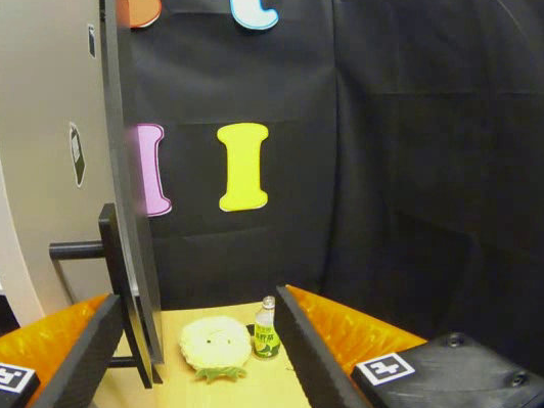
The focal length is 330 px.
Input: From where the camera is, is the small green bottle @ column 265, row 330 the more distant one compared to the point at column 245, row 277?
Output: no
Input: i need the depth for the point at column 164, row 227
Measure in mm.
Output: 1002 millimetres
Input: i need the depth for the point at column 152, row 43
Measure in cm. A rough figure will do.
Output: 80 centimetres
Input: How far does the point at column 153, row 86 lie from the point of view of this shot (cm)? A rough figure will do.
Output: 85 centimetres
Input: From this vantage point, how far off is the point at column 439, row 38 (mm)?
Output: 625 millimetres
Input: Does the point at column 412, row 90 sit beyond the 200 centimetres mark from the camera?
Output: no
